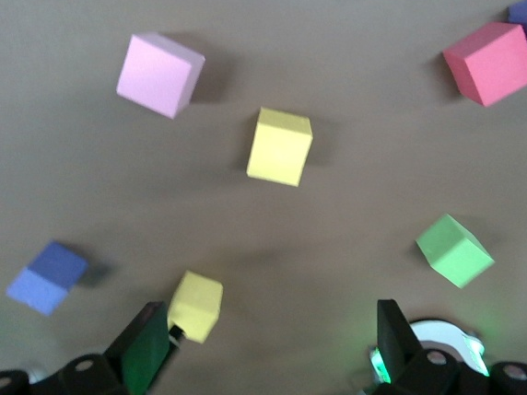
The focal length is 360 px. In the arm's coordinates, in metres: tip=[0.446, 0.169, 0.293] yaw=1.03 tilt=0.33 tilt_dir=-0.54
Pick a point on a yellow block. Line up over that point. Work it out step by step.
Yellow block: at (283, 136)
Going straight down, the gripper lands at: (284, 135)
Offset right in the image ≈ -0.001 m
Offset up in the image ≈ -0.002 m
Image right, in the arm's axes = (cos(yaw), sin(yaw)) = (cos(1.03), sin(1.03)) = (0.515, 0.857)
Image up, in the arm's axes = (-sin(yaw), cos(yaw)) = (-0.857, 0.515)
Move = offset right × image right + offset up × image up = -0.001 × (0.515, 0.857) + (-0.002) × (-0.857, 0.515) = (0.001, -0.002) m
New position = tip + move = (0.446, 0.169) + (0.001, -0.002) = (0.447, 0.167) m
Length of the move = √(0.001² + (-0.002)²) = 0.002 m
Lined up already (within 0.02 m)? 0.002 < 0.02, so yes
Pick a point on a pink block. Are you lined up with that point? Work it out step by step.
Pink block: at (160, 72)
Going straight down, the gripper lands at: (284, 135)
Offset right in the image ≈ -0.119 m
Offset up in the image ≈ 0.068 m
Image right, in the arm's axes = (cos(yaw), sin(yaw)) = (cos(1.03), sin(1.03)) = (0.515, 0.857)
Image up, in the arm's axes = (-sin(yaw), cos(yaw)) = (-0.857, 0.515)
Move = offset right × image right + offset up × image up = -0.119 × (0.515, 0.857) + 0.068 × (-0.857, 0.515) = (-0.120, -0.067) m
New position = tip + move = (0.446, 0.169) + (-0.120, -0.067) = (0.326, 0.102) m
Length of the move = √((-0.120)² + (-0.067)²) = 0.137 m
Lined up (within 0.02 m)? 0.137 ≥ 0.02, so no
